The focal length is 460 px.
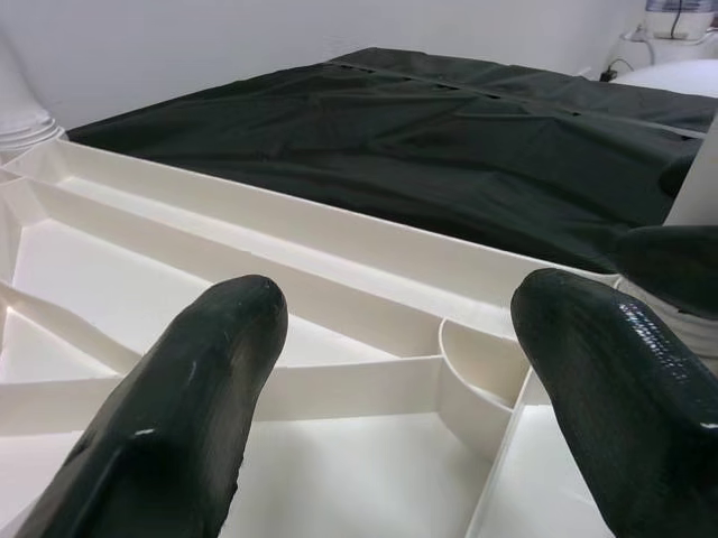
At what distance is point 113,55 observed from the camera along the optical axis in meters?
0.455

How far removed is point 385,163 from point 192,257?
17.0 cm

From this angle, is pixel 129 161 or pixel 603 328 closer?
pixel 603 328

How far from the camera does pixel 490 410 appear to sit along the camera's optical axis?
0.152m

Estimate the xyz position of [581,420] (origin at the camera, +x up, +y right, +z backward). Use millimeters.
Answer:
(-26, 36, -76)

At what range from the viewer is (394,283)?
228 millimetres

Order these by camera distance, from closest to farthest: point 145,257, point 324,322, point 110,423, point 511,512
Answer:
point 110,423
point 511,512
point 324,322
point 145,257

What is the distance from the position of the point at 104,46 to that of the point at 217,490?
513 mm

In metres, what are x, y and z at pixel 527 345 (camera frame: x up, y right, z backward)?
(-0.017, 0.034, -0.096)

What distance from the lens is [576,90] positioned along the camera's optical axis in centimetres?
47.7

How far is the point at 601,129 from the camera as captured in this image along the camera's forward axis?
37.1cm

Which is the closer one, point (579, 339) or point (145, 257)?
point (579, 339)

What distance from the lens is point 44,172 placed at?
345 millimetres

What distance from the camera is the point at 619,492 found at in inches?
2.62

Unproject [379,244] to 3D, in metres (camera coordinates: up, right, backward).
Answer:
(0.010, 0.008, -0.232)

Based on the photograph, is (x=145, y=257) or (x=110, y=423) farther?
(x=145, y=257)

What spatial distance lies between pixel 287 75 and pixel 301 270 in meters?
0.435

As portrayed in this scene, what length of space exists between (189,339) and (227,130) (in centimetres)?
39.5

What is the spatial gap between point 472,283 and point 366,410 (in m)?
0.079

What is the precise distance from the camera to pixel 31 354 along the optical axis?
210mm

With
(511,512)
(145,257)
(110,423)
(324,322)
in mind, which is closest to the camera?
(110,423)

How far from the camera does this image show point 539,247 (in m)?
0.259

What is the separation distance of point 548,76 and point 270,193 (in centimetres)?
40.6
